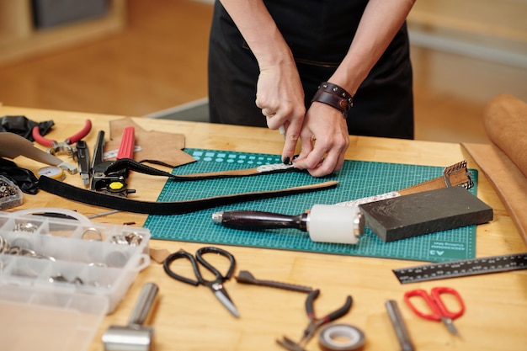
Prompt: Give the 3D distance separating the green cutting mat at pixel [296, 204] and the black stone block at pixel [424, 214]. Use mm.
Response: About 190 mm

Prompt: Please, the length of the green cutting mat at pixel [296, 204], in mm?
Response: About 447 mm

